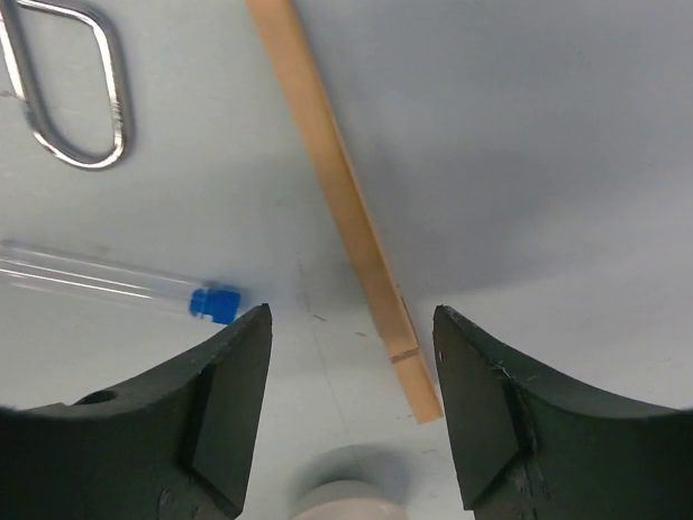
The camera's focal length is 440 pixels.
i need the depth for the spot at pixel (639, 393)
Answer:
I'd estimate 22.9 cm.
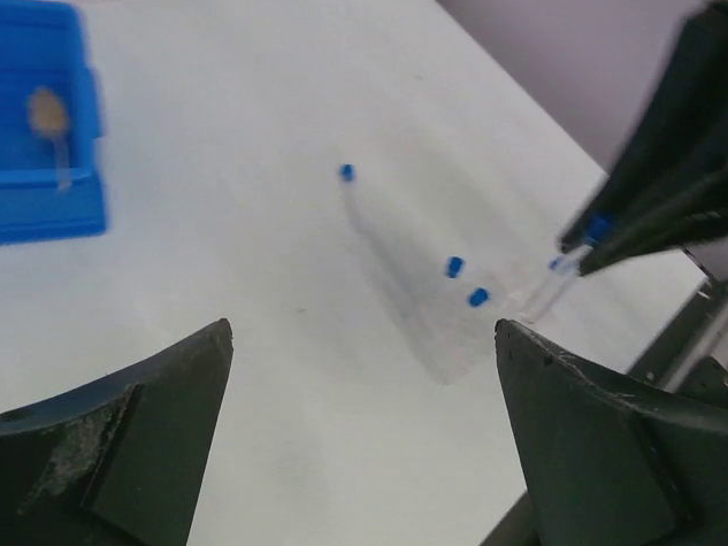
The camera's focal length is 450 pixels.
i need the depth for the spot at pixel (177, 513)
Answer:
I'd estimate 10.7 cm.
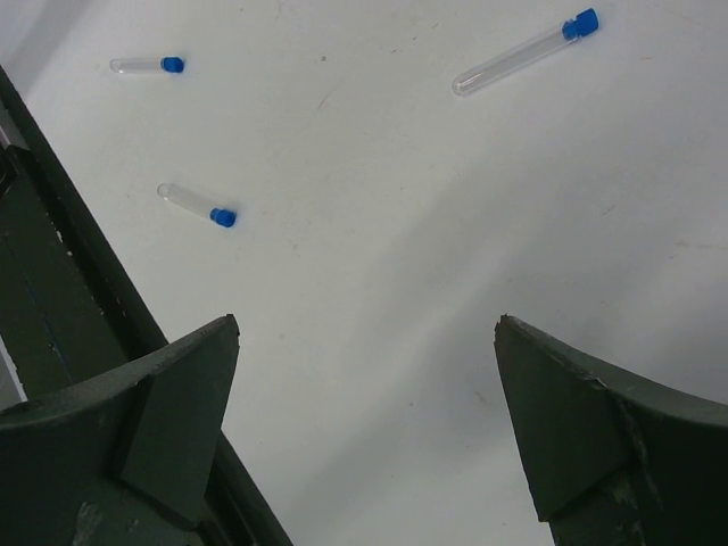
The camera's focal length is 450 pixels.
i need the depth for the spot at pixel (601, 102)
Answer:
I'd estimate 25.5 cm.
